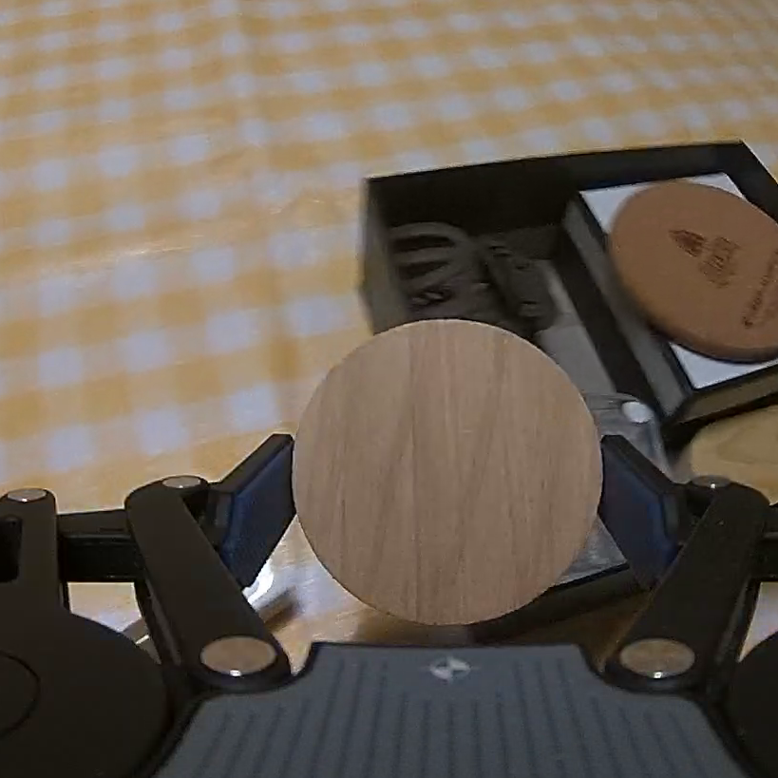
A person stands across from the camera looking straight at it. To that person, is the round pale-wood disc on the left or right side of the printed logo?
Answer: right
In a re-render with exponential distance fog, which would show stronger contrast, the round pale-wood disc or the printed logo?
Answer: the round pale-wood disc
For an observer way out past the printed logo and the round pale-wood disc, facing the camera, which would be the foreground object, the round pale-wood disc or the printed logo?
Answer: the printed logo
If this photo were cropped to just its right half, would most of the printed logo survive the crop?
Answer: yes
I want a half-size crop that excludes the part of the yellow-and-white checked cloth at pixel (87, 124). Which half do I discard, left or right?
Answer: left
